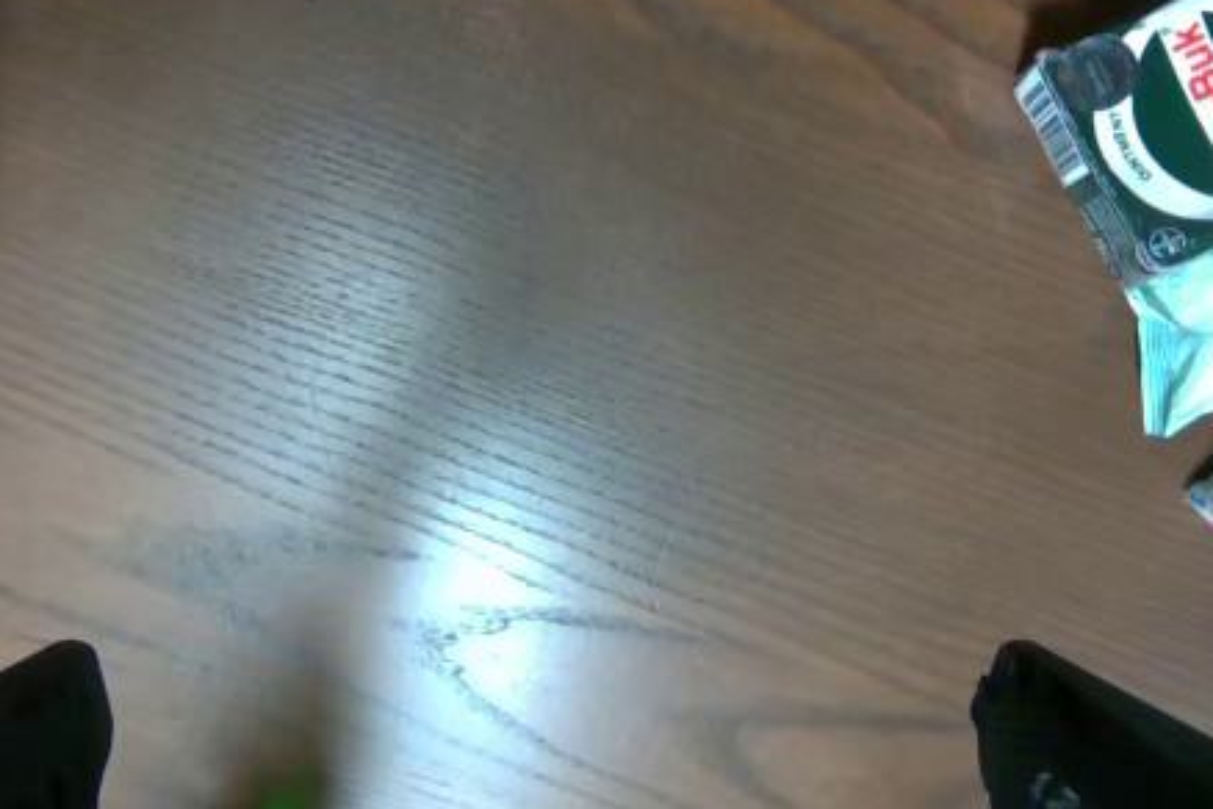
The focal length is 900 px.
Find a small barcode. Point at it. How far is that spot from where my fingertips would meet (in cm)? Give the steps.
Where the fingertips would meet: pixel (522, 697), depth ≈ 9.5 cm
Small barcode: pixel (1053, 126), depth ≈ 23.0 cm
Ahead = object depth - fingertip depth = 23.0 - 9.5 = 13.5 cm
Right of the fingertips ≈ 13.5 cm
Down from the fingertips ≈ -9.9 cm
Straight-line distance = sqrt(ahead^2 + right^2 + down^2) = sqrt(13.5^2 + 13.5^2 + (-9.9)^2) = 21.5 cm
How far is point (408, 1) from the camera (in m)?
0.237
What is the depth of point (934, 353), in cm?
27.3
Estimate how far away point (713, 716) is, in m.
0.331
